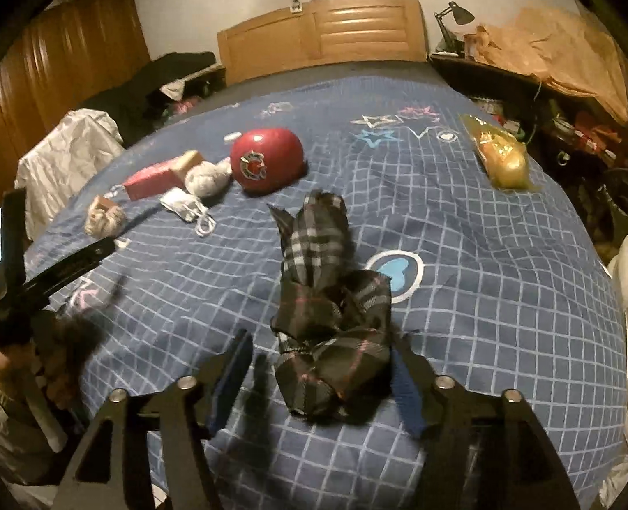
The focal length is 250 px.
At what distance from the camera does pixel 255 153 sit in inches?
8.80

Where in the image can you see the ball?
[267, 160]

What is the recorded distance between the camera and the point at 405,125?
0.32m

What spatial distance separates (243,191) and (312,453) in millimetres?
253

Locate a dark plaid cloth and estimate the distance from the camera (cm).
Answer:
(329,312), 9.8 cm

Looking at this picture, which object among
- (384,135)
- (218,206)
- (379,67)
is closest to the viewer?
(218,206)

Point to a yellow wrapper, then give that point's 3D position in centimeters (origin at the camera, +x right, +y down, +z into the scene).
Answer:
(502, 156), at (17.5, -9.5, 17.4)

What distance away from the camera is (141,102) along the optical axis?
121.5 centimetres

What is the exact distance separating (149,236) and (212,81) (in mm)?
1908

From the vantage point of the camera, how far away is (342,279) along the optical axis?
0.352 ft

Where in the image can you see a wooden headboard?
[323,33]

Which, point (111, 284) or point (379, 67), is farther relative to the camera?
point (379, 67)

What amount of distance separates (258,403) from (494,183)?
256 mm

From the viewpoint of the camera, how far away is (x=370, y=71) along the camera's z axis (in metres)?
0.98

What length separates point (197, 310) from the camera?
15.1cm

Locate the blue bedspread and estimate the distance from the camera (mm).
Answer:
[481,296], 110 mm

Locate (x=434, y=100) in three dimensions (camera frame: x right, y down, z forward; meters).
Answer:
(0.263, -0.346, 0.435)

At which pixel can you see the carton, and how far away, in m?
(152, 183), 0.319 m

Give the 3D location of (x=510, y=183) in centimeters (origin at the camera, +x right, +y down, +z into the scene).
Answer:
(17.9, -6.8, 17.2)

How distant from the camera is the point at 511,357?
87 millimetres

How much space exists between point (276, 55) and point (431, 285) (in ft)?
6.57

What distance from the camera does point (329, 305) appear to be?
0.10 metres

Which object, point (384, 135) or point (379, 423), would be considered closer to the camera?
point (379, 423)
